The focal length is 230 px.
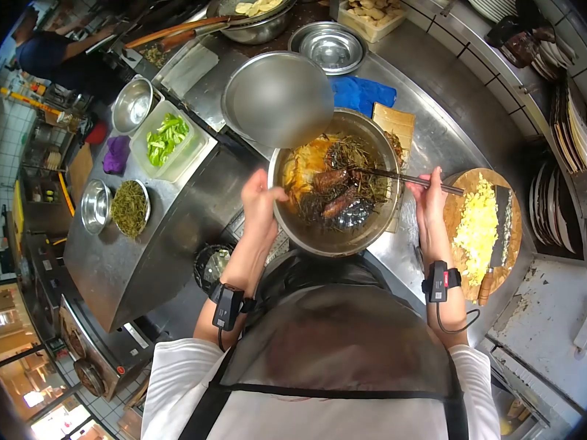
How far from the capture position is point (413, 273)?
0.584 m

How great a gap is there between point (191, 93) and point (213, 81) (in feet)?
0.278

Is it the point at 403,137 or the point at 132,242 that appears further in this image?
the point at 132,242

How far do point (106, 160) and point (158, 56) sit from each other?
0.493 m

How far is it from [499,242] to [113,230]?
48.60 inches

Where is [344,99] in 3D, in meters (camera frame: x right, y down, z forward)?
(0.136, -0.324, 0.533)

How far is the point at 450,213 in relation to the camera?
44.9 centimetres

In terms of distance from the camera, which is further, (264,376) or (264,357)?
(264,357)

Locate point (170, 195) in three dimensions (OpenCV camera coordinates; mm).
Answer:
(-376, -73, 615)

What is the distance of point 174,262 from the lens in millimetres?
1088

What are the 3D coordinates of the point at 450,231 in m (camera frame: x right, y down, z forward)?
(0.381, 0.029, 0.453)

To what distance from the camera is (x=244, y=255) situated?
0.343 m

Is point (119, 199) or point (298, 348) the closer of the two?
point (298, 348)

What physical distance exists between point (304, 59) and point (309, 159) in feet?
0.930

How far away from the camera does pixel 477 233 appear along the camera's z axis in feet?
1.379

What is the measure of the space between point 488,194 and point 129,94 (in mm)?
1093

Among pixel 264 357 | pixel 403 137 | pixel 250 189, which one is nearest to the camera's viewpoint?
pixel 264 357

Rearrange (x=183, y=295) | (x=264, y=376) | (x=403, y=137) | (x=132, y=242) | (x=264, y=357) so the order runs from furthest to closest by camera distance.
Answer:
(x=183, y=295) > (x=132, y=242) > (x=403, y=137) > (x=264, y=357) > (x=264, y=376)

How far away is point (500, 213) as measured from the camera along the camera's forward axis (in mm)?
423

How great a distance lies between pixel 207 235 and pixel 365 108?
930 mm

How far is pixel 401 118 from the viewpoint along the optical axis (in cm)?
53.2

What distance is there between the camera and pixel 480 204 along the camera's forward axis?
42.1 cm

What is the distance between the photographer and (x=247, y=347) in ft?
0.738
